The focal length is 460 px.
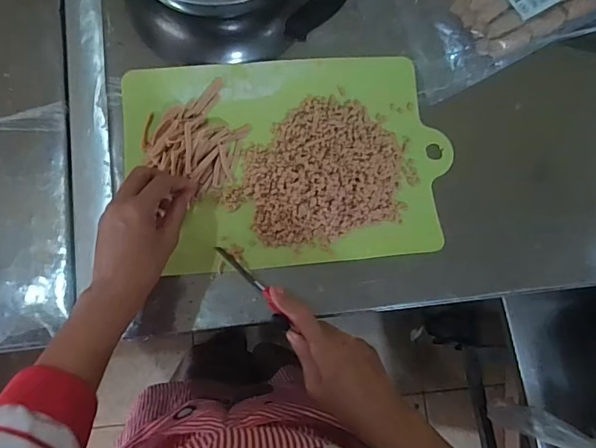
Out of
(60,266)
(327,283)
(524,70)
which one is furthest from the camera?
(524,70)

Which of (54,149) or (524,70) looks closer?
(54,149)

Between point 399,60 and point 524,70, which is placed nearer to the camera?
point 399,60

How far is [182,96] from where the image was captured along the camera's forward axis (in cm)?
53.0

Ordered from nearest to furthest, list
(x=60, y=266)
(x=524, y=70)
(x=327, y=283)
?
(x=327, y=283) < (x=60, y=266) < (x=524, y=70)

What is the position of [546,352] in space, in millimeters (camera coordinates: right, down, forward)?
(394, 204, 772)

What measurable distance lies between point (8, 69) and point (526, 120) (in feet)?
3.104

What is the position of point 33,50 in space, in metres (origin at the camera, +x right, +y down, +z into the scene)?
(-0.377, -0.246, 0.617)

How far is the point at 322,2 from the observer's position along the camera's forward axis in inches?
22.31

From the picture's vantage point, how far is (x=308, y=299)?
51.2 cm

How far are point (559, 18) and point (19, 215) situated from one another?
2.356 feet

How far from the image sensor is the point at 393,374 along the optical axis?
4.368 feet

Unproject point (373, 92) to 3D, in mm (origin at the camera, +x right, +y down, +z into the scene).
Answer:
(90, -159, 560)

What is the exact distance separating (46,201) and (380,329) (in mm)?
998

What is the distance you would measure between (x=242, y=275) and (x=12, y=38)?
0.486 meters

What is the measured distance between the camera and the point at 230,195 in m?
0.516

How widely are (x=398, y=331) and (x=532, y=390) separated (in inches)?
21.81

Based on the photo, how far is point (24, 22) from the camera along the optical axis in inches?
24.24

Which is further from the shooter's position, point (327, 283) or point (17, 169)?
point (17, 169)

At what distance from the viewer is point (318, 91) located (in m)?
0.547

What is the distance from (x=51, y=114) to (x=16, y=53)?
0.114m

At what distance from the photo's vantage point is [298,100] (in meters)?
0.543

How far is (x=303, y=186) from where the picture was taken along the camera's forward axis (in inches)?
20.36
